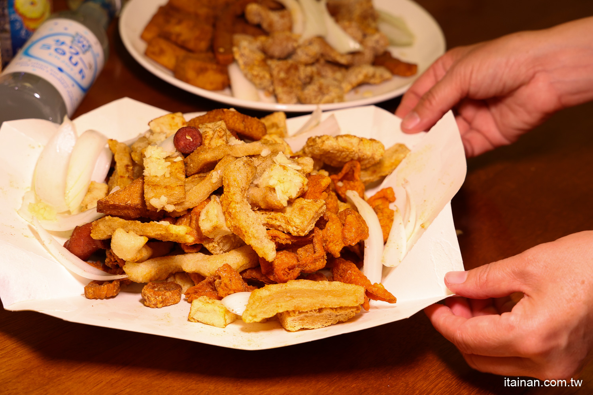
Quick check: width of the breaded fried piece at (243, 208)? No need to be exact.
2 cm
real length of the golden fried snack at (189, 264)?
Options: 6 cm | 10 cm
10 cm
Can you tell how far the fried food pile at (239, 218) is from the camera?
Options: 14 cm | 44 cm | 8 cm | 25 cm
44 cm
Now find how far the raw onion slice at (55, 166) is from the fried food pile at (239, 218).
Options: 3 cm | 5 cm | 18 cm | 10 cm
18 cm
